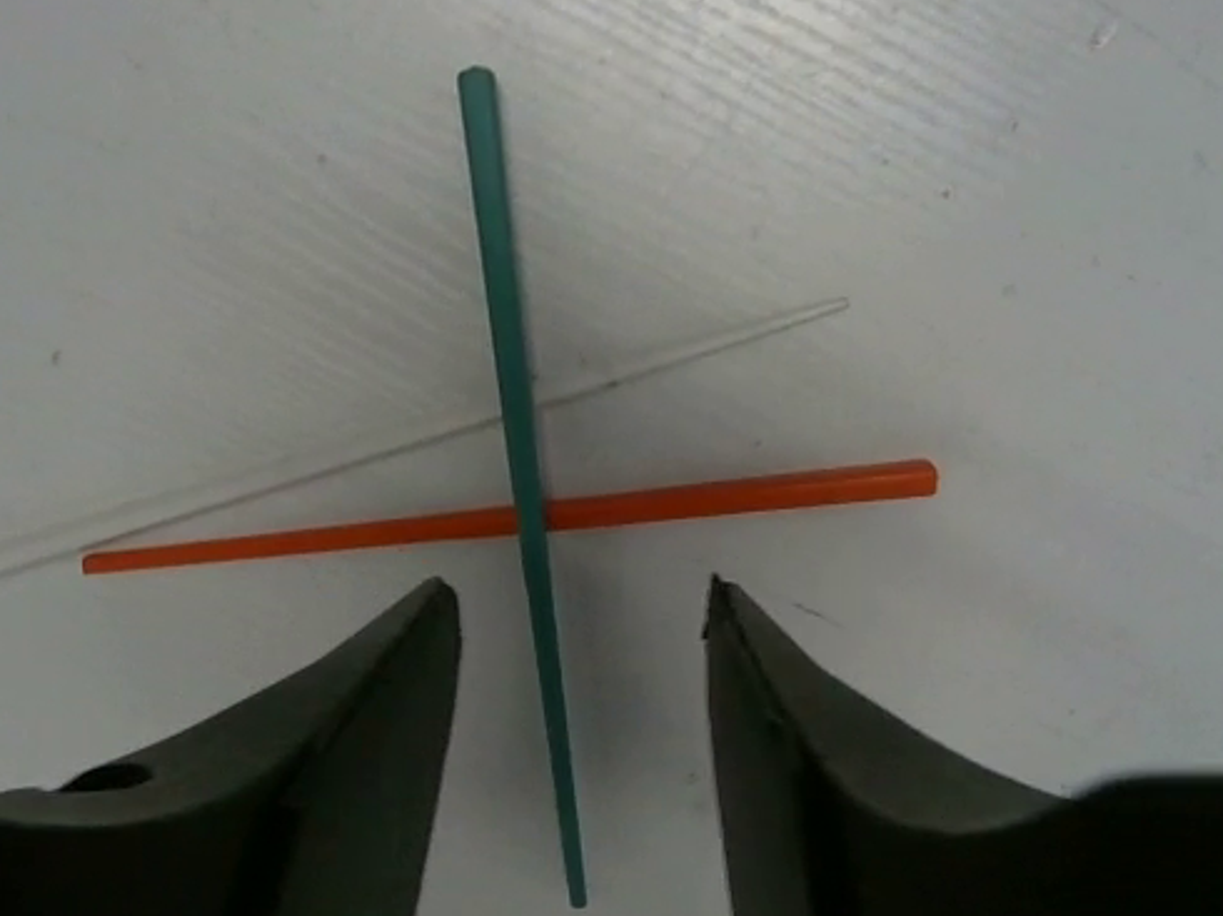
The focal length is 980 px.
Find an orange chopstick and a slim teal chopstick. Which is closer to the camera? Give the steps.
Orange chopstick: pixel (879, 480), depth ≈ 20.9 cm
Slim teal chopstick: pixel (480, 93), depth ≈ 18.6 cm
Comparison: 18.6 < 20.9
Closer to the camera: slim teal chopstick
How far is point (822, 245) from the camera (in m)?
0.20
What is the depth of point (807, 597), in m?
0.22
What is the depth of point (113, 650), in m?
0.23
